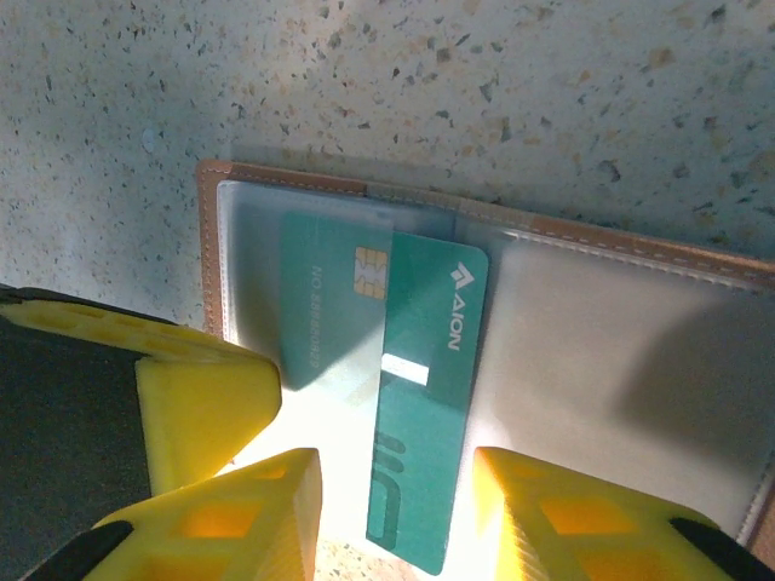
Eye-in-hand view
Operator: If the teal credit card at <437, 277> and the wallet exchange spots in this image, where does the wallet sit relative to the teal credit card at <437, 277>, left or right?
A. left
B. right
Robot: A
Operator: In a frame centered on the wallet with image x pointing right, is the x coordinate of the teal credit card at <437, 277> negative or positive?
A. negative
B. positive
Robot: A
